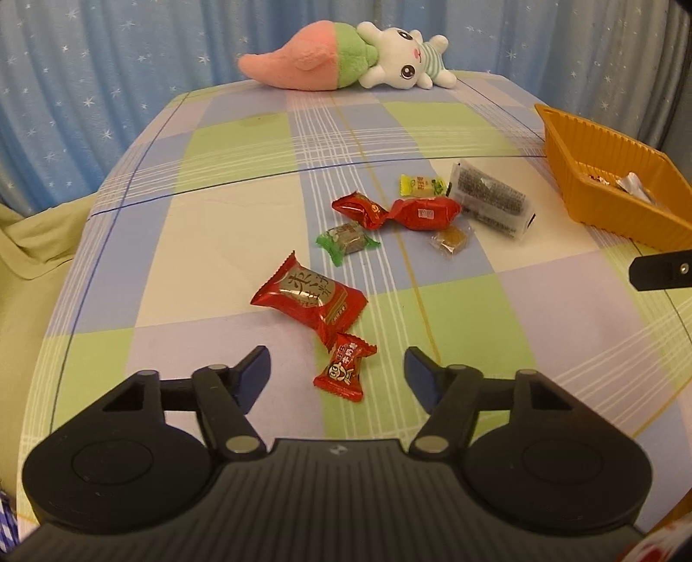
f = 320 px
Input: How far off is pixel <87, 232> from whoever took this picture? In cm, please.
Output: Approx. 30.6 cm
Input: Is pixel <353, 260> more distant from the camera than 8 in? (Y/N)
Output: Y
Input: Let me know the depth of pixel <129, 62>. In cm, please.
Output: Approx. 54.0 cm
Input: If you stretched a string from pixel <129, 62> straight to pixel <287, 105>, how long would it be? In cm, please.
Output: Approx. 49.9 cm
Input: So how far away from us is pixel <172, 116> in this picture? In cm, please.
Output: Approx. 50.1 cm
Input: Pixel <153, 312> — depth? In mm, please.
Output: Approx. 233 mm
